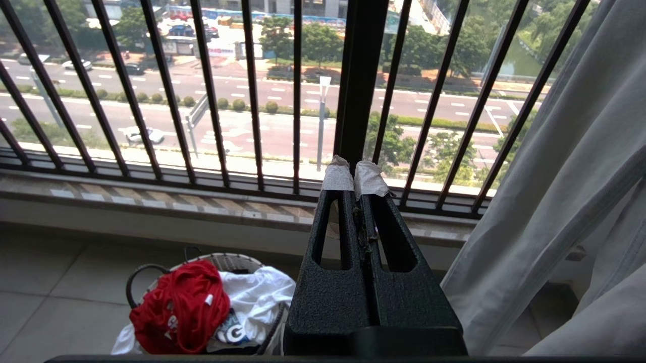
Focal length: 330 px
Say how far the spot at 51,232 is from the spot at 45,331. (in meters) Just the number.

0.5

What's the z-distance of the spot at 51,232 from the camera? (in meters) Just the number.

1.5

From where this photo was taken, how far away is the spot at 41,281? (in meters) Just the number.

1.3

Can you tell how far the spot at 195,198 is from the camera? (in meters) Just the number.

1.3

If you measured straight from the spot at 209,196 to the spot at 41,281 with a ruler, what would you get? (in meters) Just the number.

0.8

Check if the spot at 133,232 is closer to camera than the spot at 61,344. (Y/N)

N

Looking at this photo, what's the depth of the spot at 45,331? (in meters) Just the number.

1.2

